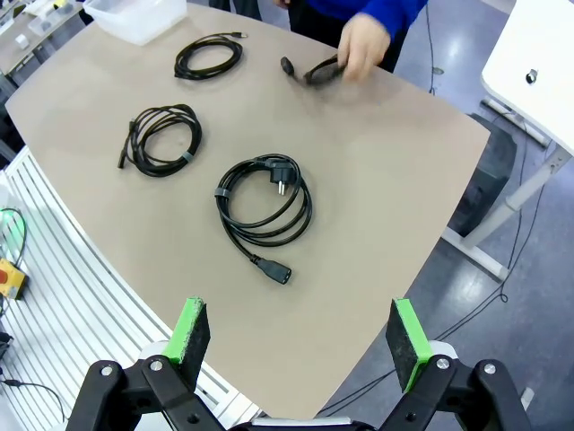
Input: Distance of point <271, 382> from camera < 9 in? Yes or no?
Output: no
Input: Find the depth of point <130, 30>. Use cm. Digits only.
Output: 62.6
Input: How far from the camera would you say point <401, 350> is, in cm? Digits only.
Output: 11.7
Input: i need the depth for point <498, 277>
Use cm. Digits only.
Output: 125.6
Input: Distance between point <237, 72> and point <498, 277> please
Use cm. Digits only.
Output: 135.0
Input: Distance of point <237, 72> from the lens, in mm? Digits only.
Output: 605
